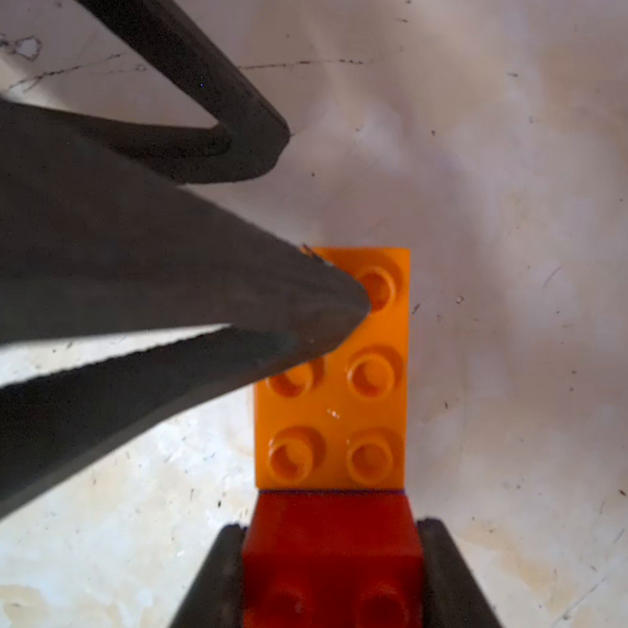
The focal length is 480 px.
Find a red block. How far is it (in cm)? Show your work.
Location: (333, 547)
Endpoints: (244, 608), (420, 608)
Size in the image = 420 - 244 = 176 px
True size ≈ 3.0 cm
Distance from the camera = focal length · true size / size in the image = 480 · 3.0 / 176 = 8.2 cm
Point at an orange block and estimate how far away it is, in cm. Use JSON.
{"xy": [329, 409], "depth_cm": 9.8}
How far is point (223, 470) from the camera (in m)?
0.16
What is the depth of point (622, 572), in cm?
17.5
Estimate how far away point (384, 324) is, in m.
0.10
